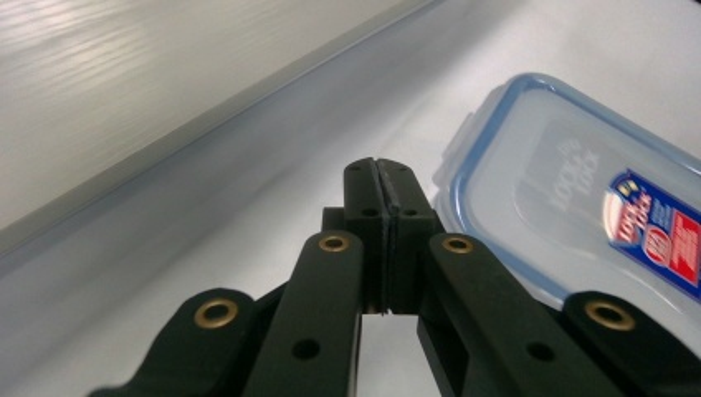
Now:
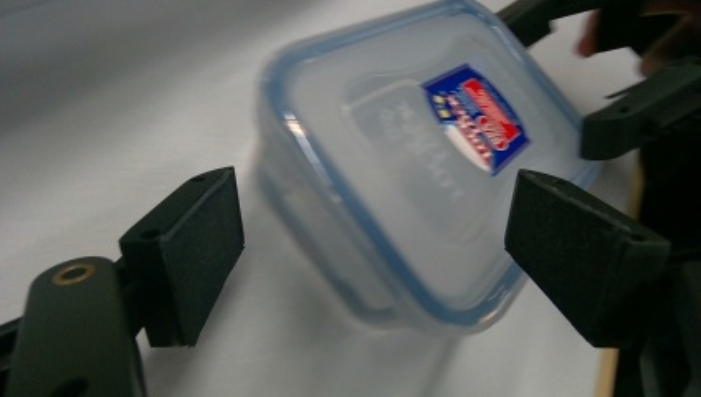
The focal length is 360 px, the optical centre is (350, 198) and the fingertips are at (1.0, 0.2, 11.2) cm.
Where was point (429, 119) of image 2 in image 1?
[603, 178]
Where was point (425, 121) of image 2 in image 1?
[598, 177]
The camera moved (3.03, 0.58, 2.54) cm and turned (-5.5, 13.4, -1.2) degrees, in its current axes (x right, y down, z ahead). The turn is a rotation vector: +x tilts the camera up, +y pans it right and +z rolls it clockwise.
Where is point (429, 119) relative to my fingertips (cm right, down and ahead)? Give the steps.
Match in image 1: (603, 178)
Lens distortion: small
Without the rotation = (603, 178) rotated by (5.5, -13.4, 1.2) degrees = (495, 151)
Disparity in x = 495 − 429 = 66 px
Pixels from centre = 495 − 350 = 145 px
Depth = (focal length × move right − pixels from centre × move ahead) ÷ disparity = (360 × 3.03 − 145 × 2.54) ÷ 66 = (1090.8 − 368.3) ÷ 66 = 722.5 ÷ 66 = 10.9 cm
Right of the camera = (x − centre x) × depth ÷ focal length = (429 − 350) × 10.9 ÷ 360 = 2.4 cm
Down from the camera = (y − centre y) × depth ÷ focal length = (119 − 198) × 10.9 ÷ 360 = -2.4 cm
Offset = (right, down, depth) − fingertips = (2.4, -2.4, 10.9) − (1.0, 0.2, 11.2) = (1.4, -2.6, -0.3) cm
Between the fingers? no
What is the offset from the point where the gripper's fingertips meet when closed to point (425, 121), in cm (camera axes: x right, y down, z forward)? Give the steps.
Match in image 1: (598, 177)
Lens distortion: small
Without the rotation = (598, 177) rotated by (5.5, -13.4, 1.2) degrees = (492, 150)
Disparity in x = 492 − 425 = 67 px
Pixels from centre = 492 − 350 = 142 px
Depth = (focal length × move right − pixels from centre × move ahead) ÷ disparity = (360 × 3.03 − 142 × 2.54) ÷ 67 = (1090.8 − 360.68) ÷ 67 = 730.12 ÷ 67 = 10.9 cm
Right of the camera = (x − centre x) × depth ÷ focal length = (425 − 350) × 10.9 ÷ 360 = 2.3 cm
Down from the camera = (y − centre y) × depth ÷ focal length = (121 − 198) × 10.9 ÷ 360 = -2.3 cm
Offset = (right, down, depth) − fingertips = (2.3, -2.3, 10.9) − (1.0, 0.2, 11.2) = (1.3, -2.5, -0.3) cm
Between the fingers? no
